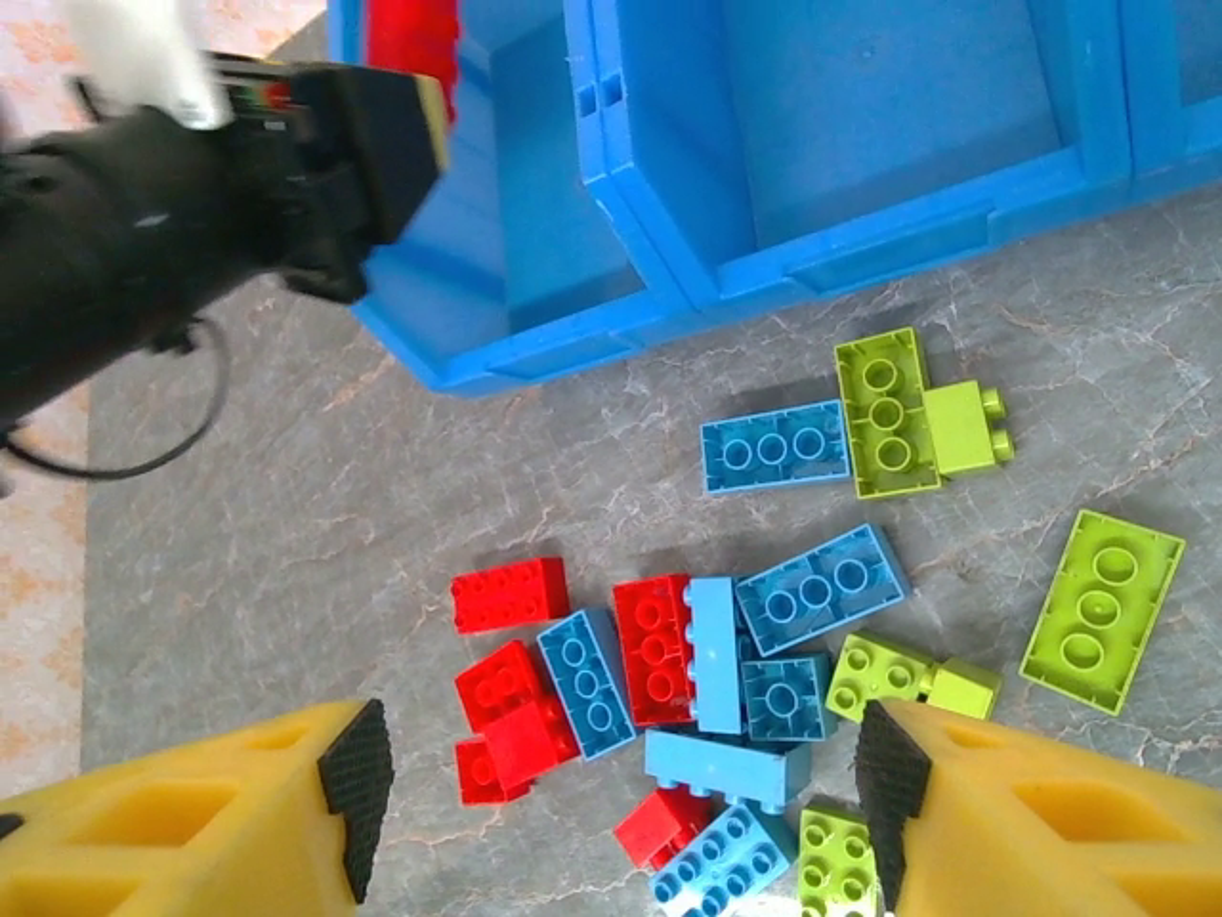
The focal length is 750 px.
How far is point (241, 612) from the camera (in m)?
0.546
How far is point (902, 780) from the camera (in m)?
0.080
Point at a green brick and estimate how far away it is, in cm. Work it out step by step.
Pixel: (1117, 564)
Opposite edges: (1067, 695), (1133, 526)
Span in pixels = √((1133 − 1067)² + (695 − 526)²) = 181 px
Real span ≈ 6.4 cm
Depth = focal length × real span ÷ span in pixels = 750 × 6.4 ÷ 181 = 26.5 cm
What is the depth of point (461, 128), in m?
0.427
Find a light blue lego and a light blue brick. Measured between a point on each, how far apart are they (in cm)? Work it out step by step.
Light blue lego: pixel (850, 577), depth ≈ 29.7 cm
Light blue brick: pixel (791, 444), depth ≈ 32.0 cm
Offset in the image plane ≈ 5.7 cm
Depth offset = 32.0 − 29.7 = 2.3 cm
Total distance = √(offset in the image plane² + depth offset²) = √(5.7² + 2.3²) = 6.1 cm
